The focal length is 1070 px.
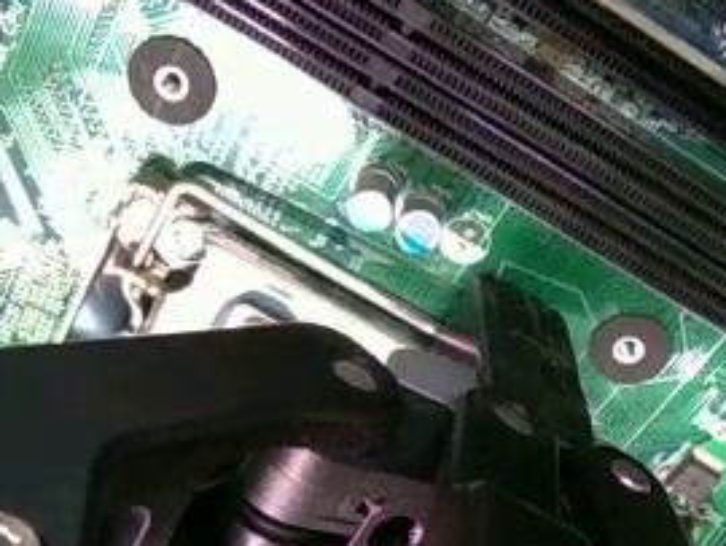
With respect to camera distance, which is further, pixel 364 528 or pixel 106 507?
pixel 364 528

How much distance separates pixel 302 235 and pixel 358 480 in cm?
5.6

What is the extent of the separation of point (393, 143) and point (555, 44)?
0.03m

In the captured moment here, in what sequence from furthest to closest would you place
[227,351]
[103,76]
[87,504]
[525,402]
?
1. [103,76]
2. [525,402]
3. [227,351]
4. [87,504]

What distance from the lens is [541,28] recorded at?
5.25 inches

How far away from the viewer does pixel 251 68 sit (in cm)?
14.7

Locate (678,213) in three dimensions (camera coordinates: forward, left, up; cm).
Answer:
(13.9, -4.1, 0.8)

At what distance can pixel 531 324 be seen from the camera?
0.14m

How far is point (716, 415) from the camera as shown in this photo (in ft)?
0.52

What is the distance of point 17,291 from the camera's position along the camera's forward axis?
0.17 metres

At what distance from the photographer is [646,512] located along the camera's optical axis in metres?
0.12

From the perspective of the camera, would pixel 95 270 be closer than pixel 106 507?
No

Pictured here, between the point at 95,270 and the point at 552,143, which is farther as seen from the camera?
the point at 95,270

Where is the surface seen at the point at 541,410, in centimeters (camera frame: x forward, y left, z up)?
(12.6, -2.1, -1.6)

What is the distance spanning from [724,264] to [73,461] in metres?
0.10

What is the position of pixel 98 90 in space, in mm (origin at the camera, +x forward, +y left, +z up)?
(152, 36, 24)

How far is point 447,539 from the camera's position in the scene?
0.10 meters

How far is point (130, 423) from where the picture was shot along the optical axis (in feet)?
0.29

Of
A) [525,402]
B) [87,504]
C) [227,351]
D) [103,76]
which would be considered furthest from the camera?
[103,76]

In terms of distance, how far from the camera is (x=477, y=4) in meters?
0.14
